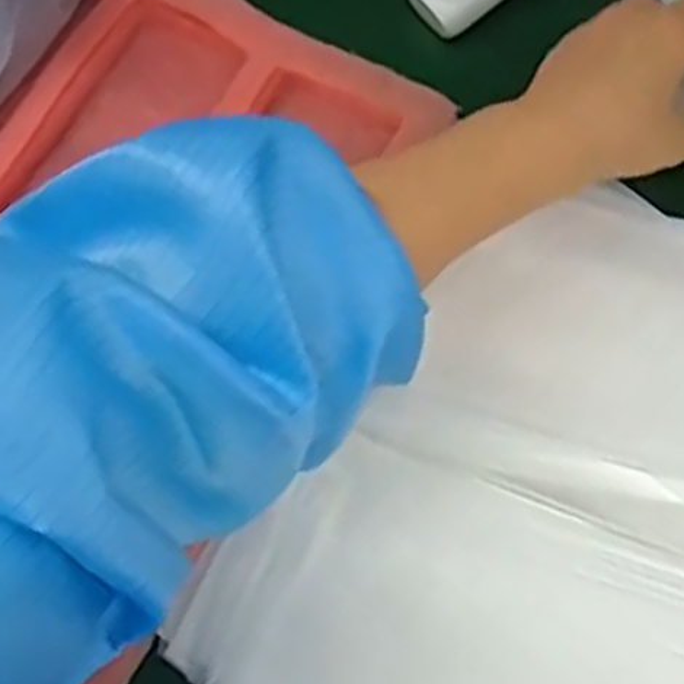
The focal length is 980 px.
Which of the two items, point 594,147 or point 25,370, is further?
point 594,147

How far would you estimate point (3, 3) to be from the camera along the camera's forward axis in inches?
19.63

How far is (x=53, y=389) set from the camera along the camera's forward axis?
10.59 inches

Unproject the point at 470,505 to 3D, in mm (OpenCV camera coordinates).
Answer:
(57, 72, 431)

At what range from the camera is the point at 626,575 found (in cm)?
41.1

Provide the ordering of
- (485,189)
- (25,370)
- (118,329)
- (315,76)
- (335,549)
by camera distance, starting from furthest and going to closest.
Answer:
(315,76)
(335,549)
(485,189)
(118,329)
(25,370)

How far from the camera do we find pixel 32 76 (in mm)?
531

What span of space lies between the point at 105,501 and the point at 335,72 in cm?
30.5

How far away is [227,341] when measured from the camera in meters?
0.32

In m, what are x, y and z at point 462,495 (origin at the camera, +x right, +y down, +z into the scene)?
(0.053, 0.068, 0.432)

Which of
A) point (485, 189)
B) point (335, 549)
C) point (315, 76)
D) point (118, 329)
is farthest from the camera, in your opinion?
point (315, 76)

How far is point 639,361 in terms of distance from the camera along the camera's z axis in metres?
0.44

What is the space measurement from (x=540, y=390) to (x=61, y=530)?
243mm

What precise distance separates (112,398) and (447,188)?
16.2 cm

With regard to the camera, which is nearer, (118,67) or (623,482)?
(623,482)

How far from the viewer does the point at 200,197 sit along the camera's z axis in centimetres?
31.0

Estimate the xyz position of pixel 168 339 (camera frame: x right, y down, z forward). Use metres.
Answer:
(-0.053, -0.001, 0.306)

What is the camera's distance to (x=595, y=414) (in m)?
0.43

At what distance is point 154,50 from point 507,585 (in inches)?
12.98

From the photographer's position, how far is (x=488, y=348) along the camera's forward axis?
1.466 ft

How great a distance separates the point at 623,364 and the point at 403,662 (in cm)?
16.2

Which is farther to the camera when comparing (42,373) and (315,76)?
(315,76)

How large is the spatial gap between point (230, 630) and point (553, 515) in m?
0.15
